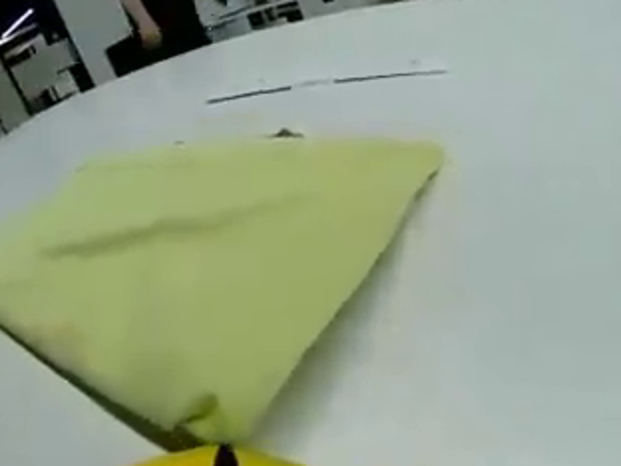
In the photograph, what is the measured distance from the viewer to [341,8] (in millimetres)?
2073

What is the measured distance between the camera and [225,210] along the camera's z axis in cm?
22.8

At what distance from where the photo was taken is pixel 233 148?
0.318 metres

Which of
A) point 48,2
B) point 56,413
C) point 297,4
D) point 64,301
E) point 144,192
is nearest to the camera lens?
point 56,413

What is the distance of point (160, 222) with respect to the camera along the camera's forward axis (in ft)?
0.788

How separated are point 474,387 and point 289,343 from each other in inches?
2.48

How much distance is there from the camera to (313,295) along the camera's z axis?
0.508 feet

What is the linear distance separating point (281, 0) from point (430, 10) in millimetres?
1820

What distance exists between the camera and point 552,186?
0.602 ft

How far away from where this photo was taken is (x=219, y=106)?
1.544ft

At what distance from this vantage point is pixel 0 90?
4503mm

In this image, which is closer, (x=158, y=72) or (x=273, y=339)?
(x=273, y=339)

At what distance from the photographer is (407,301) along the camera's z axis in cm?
15.2

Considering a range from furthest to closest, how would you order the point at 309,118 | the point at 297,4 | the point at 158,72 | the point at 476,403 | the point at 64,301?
the point at 297,4
the point at 158,72
the point at 309,118
the point at 64,301
the point at 476,403

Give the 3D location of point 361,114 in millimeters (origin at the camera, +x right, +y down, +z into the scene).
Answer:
(42, -92, 320)

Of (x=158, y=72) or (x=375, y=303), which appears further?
(x=158, y=72)

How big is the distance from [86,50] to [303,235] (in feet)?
11.146

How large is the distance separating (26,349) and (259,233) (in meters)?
0.141

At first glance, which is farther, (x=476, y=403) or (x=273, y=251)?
(x=273, y=251)

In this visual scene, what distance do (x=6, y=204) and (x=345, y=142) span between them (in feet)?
1.471

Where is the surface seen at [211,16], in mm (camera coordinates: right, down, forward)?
(-574, -1416, 2424)

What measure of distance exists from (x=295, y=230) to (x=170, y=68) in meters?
0.921

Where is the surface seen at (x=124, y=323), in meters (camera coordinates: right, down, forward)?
(-0.081, 0.040, 0.169)
